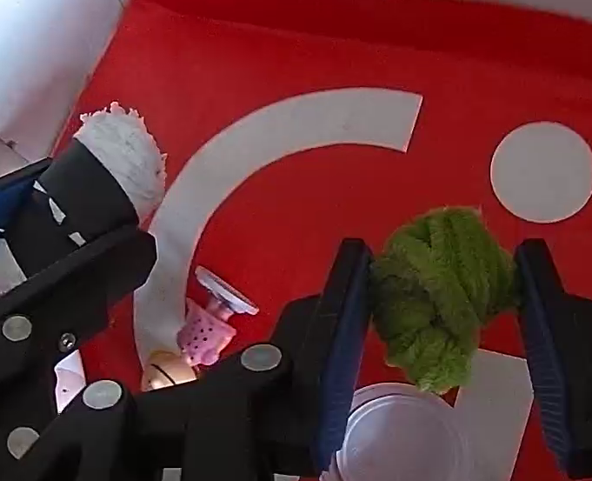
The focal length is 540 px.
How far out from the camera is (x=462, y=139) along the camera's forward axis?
0.513ft

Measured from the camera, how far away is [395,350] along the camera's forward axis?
4.28 inches

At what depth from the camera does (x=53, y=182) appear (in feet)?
0.457

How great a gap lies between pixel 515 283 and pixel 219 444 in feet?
0.220

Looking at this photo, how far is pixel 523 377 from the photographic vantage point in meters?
0.135

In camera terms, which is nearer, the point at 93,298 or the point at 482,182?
the point at 93,298

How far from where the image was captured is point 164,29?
202 mm

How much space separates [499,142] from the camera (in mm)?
152

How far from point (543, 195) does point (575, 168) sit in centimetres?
1.3

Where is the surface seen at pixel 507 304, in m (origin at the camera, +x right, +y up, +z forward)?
(0.042, -0.014, 0.103)

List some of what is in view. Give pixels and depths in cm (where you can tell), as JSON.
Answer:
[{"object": "clear round lid", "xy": [395, 450]}, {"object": "small pink toy", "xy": [205, 325], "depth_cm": 15.0}, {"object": "green yarn ball", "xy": [438, 294], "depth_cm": 10.2}, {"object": "roll", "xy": [104, 163], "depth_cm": 13.7}]

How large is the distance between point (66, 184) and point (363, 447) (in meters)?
0.105

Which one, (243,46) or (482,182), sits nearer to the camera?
(482,182)

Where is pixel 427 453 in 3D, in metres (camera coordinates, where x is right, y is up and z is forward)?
(0.032, -0.060, 0.136)

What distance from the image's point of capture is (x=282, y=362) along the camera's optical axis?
0.284 feet

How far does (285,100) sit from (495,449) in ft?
0.417

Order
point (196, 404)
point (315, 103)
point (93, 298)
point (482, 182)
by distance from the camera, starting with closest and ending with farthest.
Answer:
point (196, 404)
point (93, 298)
point (482, 182)
point (315, 103)

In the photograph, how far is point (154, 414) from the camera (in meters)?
0.084
